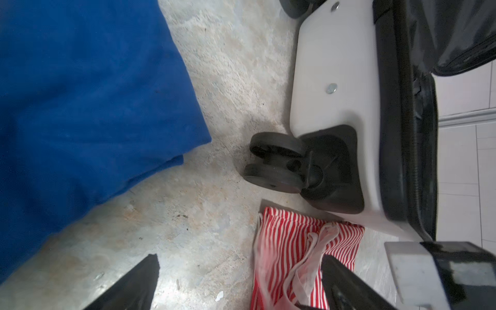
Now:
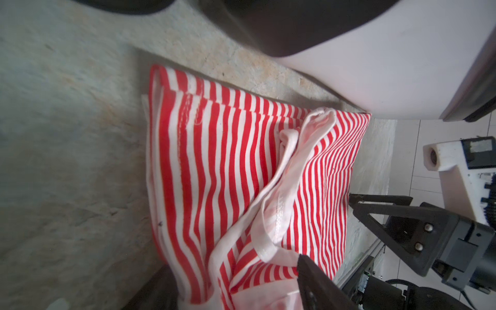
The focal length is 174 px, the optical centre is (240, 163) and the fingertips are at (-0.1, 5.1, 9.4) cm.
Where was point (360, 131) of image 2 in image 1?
[357, 238]
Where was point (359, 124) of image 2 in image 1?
[355, 234]
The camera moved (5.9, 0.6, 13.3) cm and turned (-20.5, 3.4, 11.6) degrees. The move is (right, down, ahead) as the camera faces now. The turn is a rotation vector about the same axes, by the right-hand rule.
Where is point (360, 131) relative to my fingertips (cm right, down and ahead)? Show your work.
Same point in image 1: (357, 238)
Lens distortion: small, but non-square pixels can throw off triangulation
Estimated depth ≈ 21.8 cm
Right of the camera = (x − centre x) × depth ÷ focal length = (360 − 240) × 21.8 ÷ 174 = 15.0 cm
Down from the camera = (y − centre y) × depth ÷ focal length = (131 − 163) × 21.8 ÷ 174 = -4.0 cm
From the fingertips = (right, down, depth) − fingertips = (15.0, -4.0, 21.8) − (-0.1, 5.1, 9.4) = (15.1, -9.1, 12.4) cm
Would closing now pinch that exact spot? no
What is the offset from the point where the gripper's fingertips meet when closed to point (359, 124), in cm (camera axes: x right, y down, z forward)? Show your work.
Same point in image 1: (355, 234)
Lens distortion: small, but non-square pixels can throw off triangulation
Estimated depth ≈ 20.8 cm
Right of the camera ≈ 14.3 cm
Down from the camera ≈ -4.4 cm
From the fingertips = (right, down, depth) − fingertips = (14.3, -4.4, 20.8) − (-0.1, 5.1, 9.4) = (14.4, -9.5, 11.4) cm
Would closing now pinch that exact spot? no
